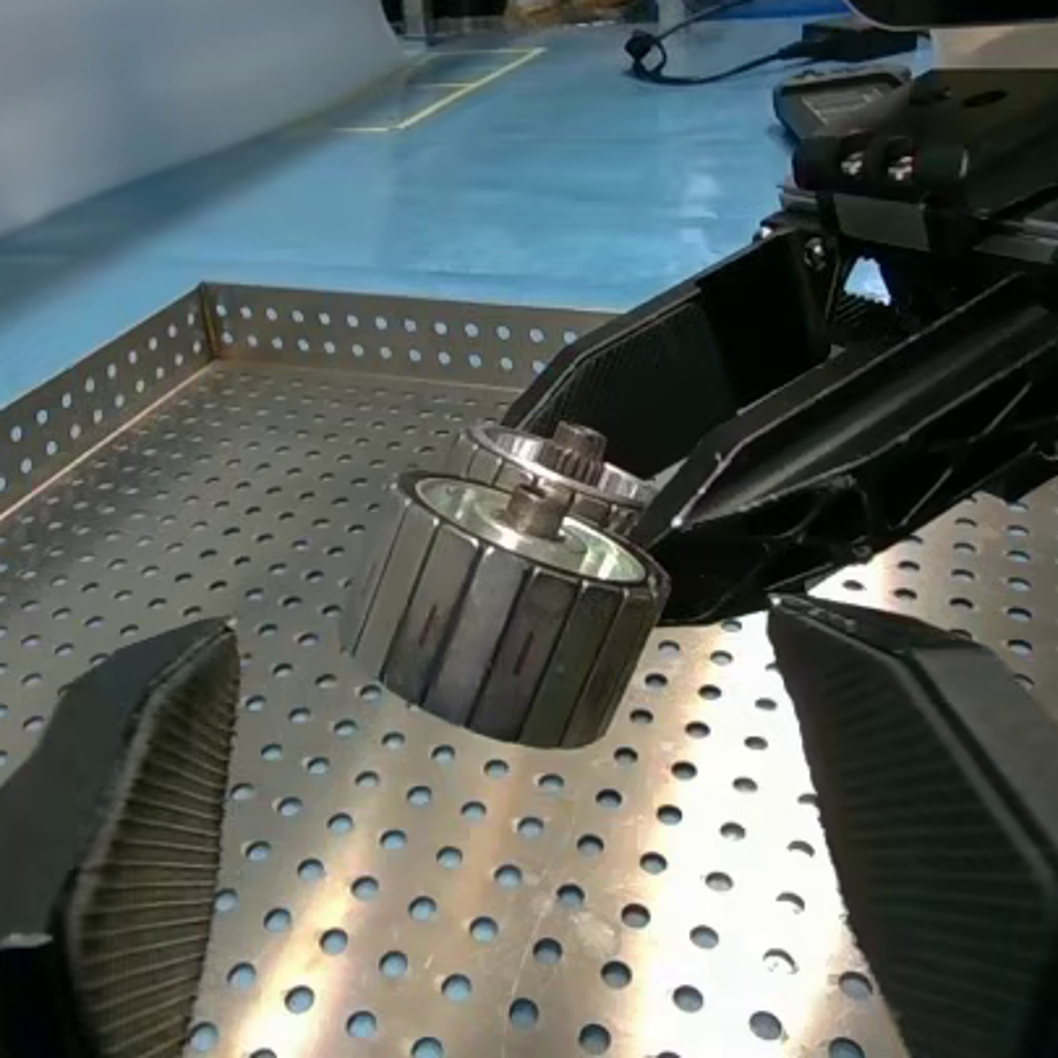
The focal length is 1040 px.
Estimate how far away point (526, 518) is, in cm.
11.4
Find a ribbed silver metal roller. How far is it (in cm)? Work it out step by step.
Pixel: (502, 612)
Edges: (375, 556), (635, 658)
Size in the image = √((635 − 375)² + (658 − 556)²) = 279 px
Actual size ≈ 3.0 cm
Distance = focal length × actual size ÷ size in the image = 1040 × 3.0 ÷ 279 = 11.2 cm
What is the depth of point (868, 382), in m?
0.126
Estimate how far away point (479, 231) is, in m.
0.679
